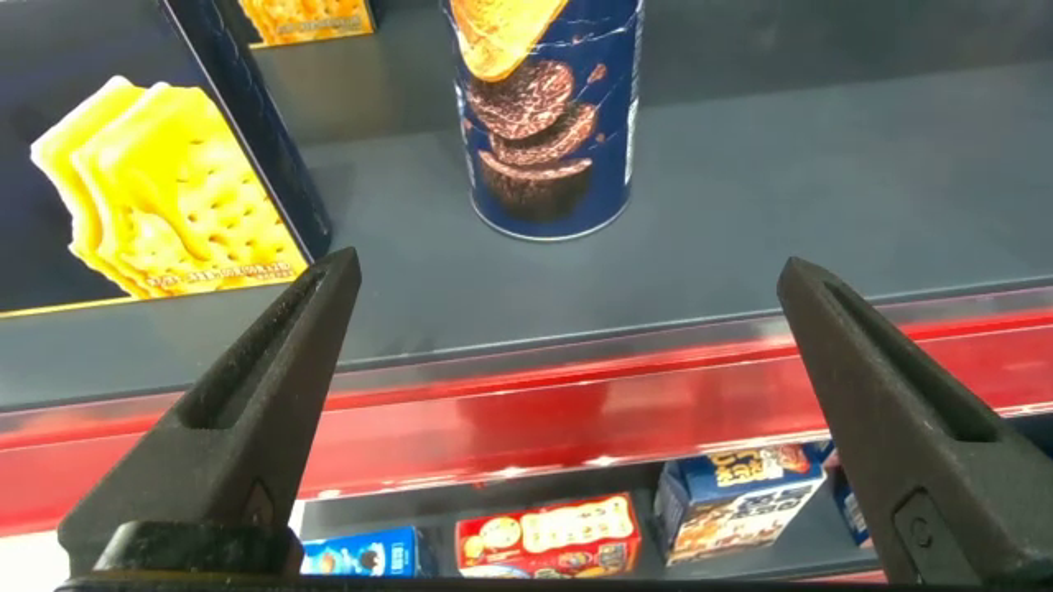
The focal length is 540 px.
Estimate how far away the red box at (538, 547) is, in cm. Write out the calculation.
True size ≈ 15.1 cm
Opposite edges: (457, 561), (639, 530)
Size in the image = √((639 − 457)² + (561 − 530)²) = 185 px
Depth = focal length × true size ÷ size in the image = 540 × 15.1 ÷ 185 = 44.1 cm
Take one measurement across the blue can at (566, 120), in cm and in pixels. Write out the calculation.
True size ≈ 6.0 cm
Opposite edges: (461, 120), (634, 120)
Size in the image = 634 − 461 = 173 px
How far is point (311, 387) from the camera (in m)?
0.101
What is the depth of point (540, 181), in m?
0.188
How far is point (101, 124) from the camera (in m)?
0.151
